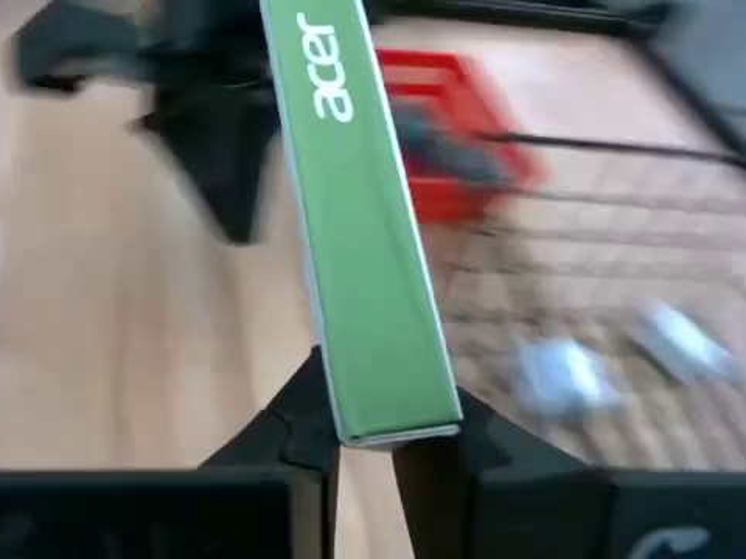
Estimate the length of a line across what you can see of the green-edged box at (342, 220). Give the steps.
Actual size ~ 1.7 cm
Edges: (304, 229), (412, 206)
Apparent size = sqrt((412 - 304)**2 + (229 - 206)**2) = 110 px
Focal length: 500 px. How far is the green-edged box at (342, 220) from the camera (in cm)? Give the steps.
Depth = focal length * actual size / apparent size = 500 * 1.7 / 110 = 7.7 cm
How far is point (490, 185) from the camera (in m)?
0.35
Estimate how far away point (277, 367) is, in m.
0.29
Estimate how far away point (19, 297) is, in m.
0.28
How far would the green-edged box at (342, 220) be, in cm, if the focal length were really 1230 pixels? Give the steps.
Depth = focal length * actual size / apparent size = 1230 * 1.7 / 110 = 19.0 cm
